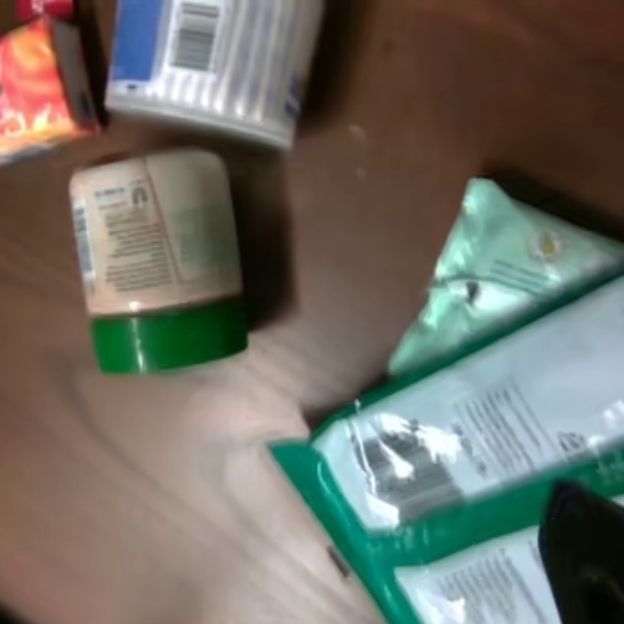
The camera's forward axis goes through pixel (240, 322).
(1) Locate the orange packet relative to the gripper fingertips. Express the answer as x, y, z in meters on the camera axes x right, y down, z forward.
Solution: (-0.104, -0.146, 0.174)
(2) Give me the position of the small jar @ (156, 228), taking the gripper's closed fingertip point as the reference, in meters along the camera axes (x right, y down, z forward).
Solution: (-0.031, -0.070, 0.123)
